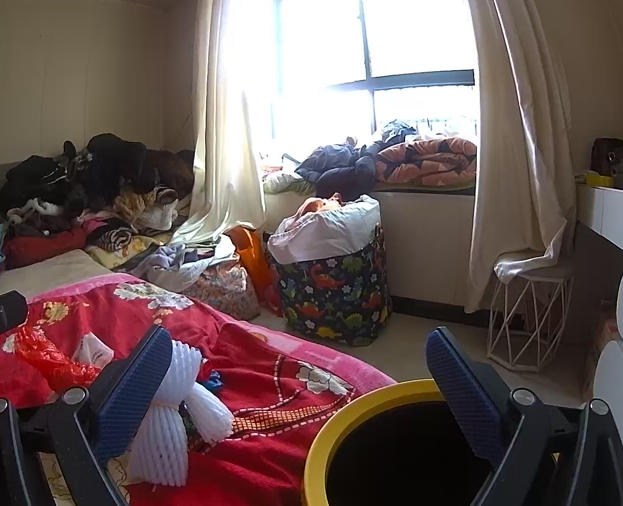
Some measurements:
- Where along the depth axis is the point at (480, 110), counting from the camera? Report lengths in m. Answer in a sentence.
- The estimated depth of the point at (480, 110) from the camera is 1.015m.
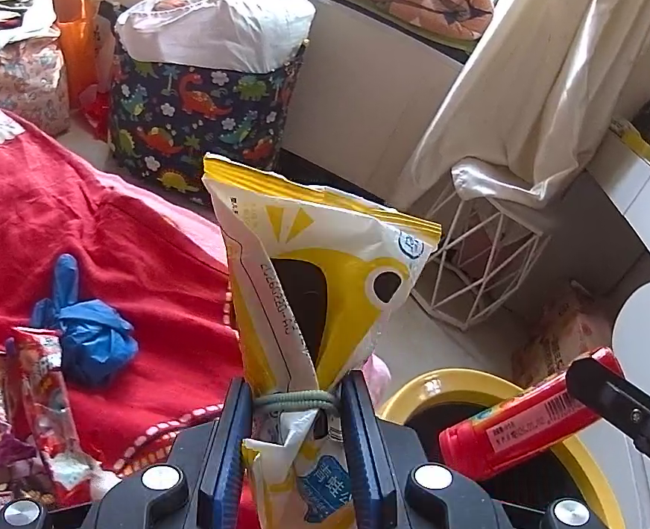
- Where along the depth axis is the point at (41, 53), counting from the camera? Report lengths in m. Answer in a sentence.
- The estimated depth of the point at (41, 53) from the camera is 1.065m.
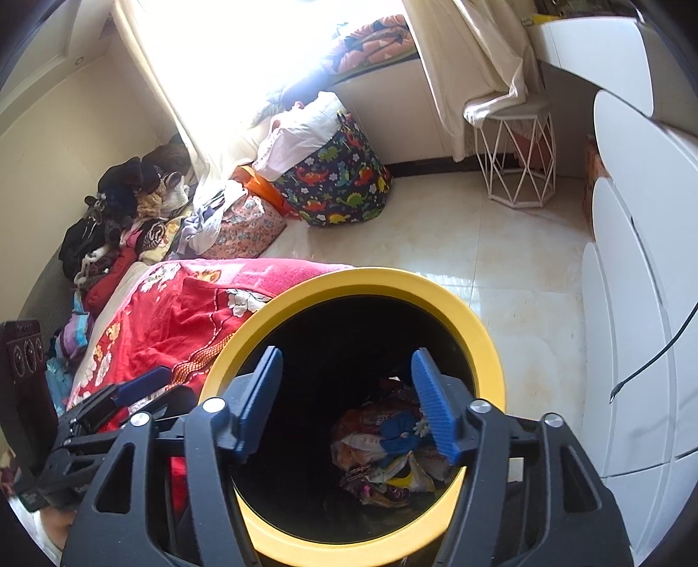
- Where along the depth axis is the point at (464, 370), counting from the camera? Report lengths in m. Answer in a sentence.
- The estimated depth of the point at (464, 370) from the camera is 0.188m.
